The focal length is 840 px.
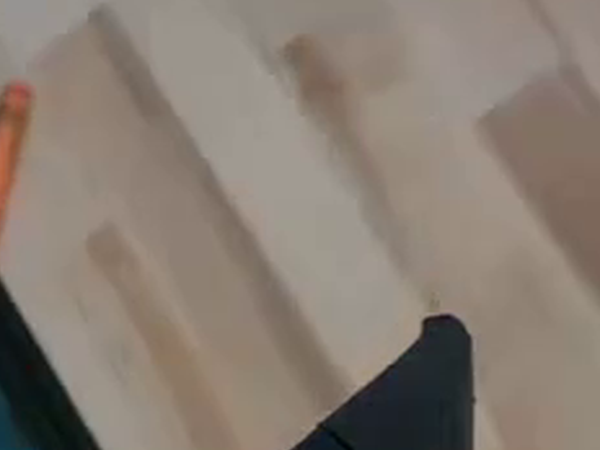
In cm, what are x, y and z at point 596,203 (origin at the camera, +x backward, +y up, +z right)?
(-26.9, 0.7, 9.9)

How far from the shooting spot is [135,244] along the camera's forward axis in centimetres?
33.4

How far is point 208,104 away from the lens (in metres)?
0.323

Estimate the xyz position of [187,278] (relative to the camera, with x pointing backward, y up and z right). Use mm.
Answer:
(-326, -19, -39)

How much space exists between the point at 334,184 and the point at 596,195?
0.304ft

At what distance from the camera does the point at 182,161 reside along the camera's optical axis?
327 millimetres

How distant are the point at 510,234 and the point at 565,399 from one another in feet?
0.194

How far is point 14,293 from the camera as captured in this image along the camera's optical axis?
35.3 cm

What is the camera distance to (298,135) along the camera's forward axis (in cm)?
31.0

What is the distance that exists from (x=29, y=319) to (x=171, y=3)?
132 mm

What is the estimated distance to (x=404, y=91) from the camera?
0.967 feet

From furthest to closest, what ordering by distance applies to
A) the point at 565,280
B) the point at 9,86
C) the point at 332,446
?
the point at 9,86
the point at 565,280
the point at 332,446

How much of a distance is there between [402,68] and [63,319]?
0.160m

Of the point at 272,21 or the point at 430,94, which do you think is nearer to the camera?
the point at 430,94

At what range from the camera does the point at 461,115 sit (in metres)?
0.287

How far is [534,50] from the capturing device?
27.7cm

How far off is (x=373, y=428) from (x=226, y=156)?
0.827 feet

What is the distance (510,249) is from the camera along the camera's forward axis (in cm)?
28.0

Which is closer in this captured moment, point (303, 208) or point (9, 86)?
point (303, 208)

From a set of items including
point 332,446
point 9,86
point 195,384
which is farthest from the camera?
point 9,86

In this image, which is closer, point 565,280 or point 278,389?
point 565,280

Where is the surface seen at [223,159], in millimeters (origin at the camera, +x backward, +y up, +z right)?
(-321, 24, -26)

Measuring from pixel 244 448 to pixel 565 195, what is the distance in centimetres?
14.7
